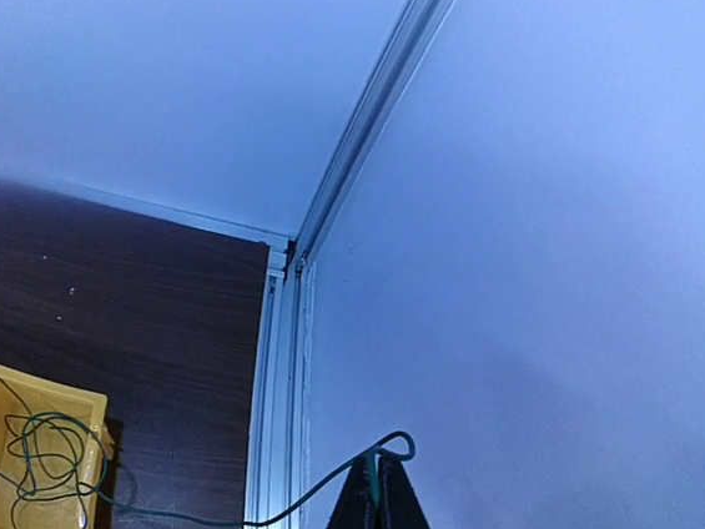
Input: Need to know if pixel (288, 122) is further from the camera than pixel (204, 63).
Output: yep
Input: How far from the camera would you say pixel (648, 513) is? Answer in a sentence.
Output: Pixel (648, 513) has a depth from the camera of 3.5in.
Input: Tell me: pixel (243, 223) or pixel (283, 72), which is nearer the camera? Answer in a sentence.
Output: Looking at pixel (243, 223) and pixel (283, 72), what sits nearer the lens is pixel (283, 72).
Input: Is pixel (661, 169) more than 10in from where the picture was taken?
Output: nope
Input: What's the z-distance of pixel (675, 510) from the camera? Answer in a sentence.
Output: The range from the camera to pixel (675, 510) is 3.2in.
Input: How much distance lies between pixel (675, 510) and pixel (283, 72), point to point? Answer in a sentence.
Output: Between pixel (675, 510) and pixel (283, 72), the distance is 17.1in.
